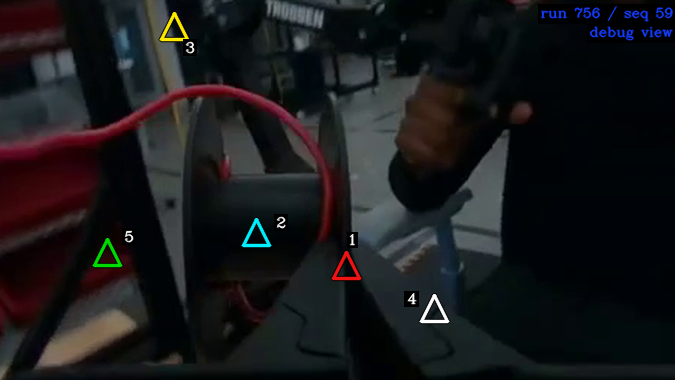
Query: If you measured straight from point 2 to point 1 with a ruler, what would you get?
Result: 0.029 metres.
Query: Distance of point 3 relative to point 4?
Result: 5.208 metres.
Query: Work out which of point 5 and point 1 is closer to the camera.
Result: Point 1.
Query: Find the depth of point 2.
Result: 0.114 metres.
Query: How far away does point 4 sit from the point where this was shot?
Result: 0.075 metres.
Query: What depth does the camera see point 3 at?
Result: 4.725 metres.
